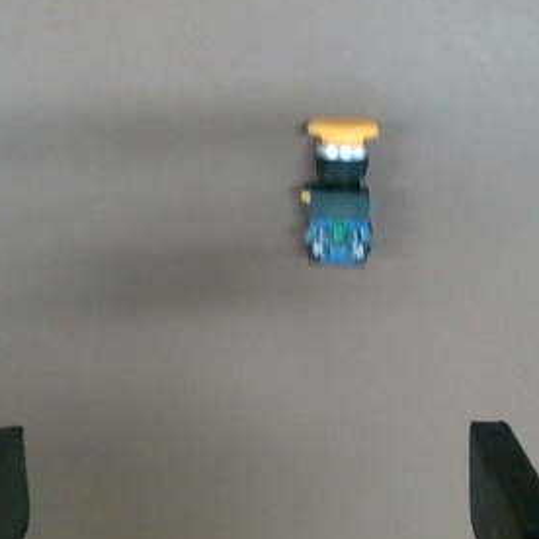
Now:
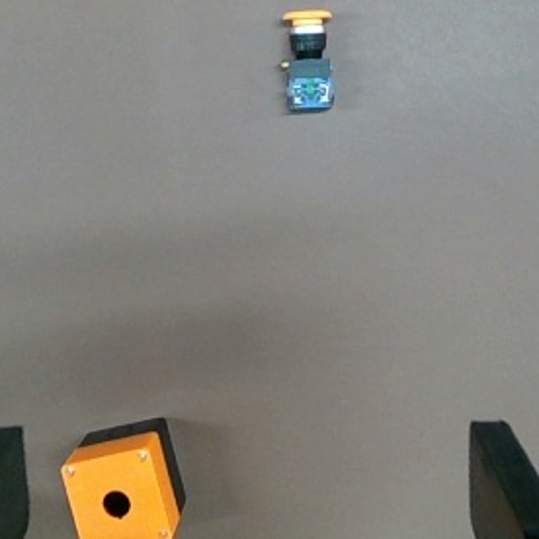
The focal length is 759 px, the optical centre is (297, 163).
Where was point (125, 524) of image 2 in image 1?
out of view
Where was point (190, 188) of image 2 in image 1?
[161, 344]
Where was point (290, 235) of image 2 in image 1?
[293, 420]
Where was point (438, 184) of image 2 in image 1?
[507, 372]
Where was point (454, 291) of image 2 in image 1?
hidden
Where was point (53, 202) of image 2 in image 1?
out of view
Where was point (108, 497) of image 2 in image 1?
out of view
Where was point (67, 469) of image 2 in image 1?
out of view
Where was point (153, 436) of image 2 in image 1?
out of view
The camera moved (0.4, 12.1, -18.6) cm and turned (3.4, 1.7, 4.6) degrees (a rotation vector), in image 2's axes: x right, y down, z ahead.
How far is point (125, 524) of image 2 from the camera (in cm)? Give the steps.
Match in image 1: out of view, so can't triangulate
Depth ≈ 57.8 cm
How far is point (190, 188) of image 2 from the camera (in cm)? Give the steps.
Match in image 1: (161, 344)
Lens distortion: small
With the camera's turn undone = (161, 344) rotated by (-3.4, -1.7, -4.6) degrees = (152, 405)
Parallax in y = 405 - 188 = 217 px
Pixels from centre = 405 - 163 = 242 px
Depth = (focal length * move down - pixels from centre * move ahead) / parallax = (759 * 12.1 - 242 * (-18.6)) / 217 = (9183.9 - (-4501.2)) / 217 = 13685.1 / 217 = 63.1 cm
